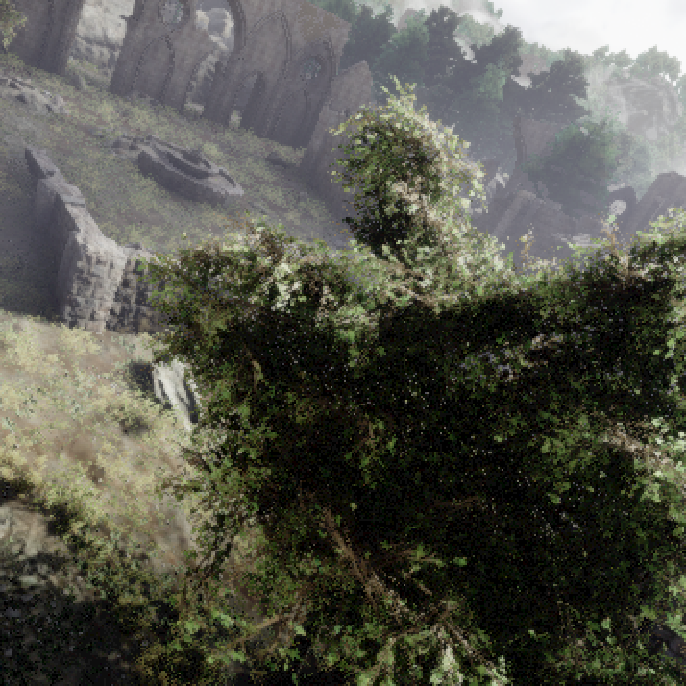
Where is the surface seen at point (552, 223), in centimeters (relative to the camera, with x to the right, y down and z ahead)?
(1214, -728, 3946)

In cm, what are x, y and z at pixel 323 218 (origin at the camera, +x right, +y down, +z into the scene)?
(-134, -746, 3645)

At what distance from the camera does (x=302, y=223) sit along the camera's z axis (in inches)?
1352

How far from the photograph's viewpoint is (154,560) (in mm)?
11840

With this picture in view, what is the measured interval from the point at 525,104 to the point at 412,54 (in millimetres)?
19684

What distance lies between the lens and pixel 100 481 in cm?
1257

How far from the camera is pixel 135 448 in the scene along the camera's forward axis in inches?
552

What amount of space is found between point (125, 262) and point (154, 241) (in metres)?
7.46

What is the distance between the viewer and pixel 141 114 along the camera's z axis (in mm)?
34261

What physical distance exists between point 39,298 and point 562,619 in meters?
14.9

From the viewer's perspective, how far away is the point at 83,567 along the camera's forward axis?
10657mm

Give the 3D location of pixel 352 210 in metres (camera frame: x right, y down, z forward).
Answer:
(0.35, -8.23, 38.15)

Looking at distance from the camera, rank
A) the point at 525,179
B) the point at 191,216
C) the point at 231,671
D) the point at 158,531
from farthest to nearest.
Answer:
the point at 525,179 > the point at 191,216 > the point at 158,531 > the point at 231,671

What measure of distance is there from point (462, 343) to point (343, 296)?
1350mm

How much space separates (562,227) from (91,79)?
31528 mm

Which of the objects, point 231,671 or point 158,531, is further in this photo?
point 158,531

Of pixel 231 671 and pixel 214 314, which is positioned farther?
pixel 231 671

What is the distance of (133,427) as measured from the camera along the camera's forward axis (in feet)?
47.1

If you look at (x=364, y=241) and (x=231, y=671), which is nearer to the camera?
(x=364, y=241)

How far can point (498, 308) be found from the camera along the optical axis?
21.4ft

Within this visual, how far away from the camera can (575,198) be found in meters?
44.8

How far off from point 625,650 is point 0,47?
38.4m

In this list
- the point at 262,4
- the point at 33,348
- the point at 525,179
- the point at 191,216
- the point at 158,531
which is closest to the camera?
the point at 158,531
